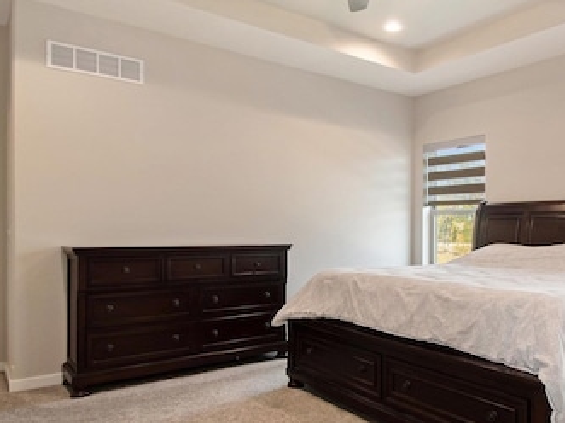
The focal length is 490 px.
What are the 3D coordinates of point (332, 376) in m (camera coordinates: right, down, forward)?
(0.34, 1.08, 3.18)

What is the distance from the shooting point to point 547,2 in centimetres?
367

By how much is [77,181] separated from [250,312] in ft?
5.47

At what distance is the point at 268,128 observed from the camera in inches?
192

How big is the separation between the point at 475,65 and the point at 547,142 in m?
1.03

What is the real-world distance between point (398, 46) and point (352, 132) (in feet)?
3.33

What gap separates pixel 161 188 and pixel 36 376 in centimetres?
165

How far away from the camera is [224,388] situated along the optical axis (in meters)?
3.65

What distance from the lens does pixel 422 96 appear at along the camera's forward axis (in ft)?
18.9

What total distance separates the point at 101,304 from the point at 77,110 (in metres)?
1.47

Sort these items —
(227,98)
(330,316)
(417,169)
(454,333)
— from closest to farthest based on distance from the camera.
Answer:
(454,333), (330,316), (227,98), (417,169)

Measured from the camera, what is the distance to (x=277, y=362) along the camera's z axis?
14.0ft

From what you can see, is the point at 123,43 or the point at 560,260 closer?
the point at 560,260

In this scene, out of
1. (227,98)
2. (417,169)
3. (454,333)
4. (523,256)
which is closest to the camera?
(454,333)

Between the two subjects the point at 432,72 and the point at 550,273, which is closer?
the point at 550,273

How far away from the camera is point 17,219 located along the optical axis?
3850 millimetres

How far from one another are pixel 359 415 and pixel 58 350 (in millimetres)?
2361

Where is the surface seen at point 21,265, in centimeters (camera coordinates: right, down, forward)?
(-180, 39, 386)

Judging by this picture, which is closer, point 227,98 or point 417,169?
point 227,98

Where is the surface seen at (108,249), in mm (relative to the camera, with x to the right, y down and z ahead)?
(-1181, 277, 3723)

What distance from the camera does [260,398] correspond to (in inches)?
133

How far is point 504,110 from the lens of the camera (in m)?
4.73

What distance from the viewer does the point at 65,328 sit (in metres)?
4.01
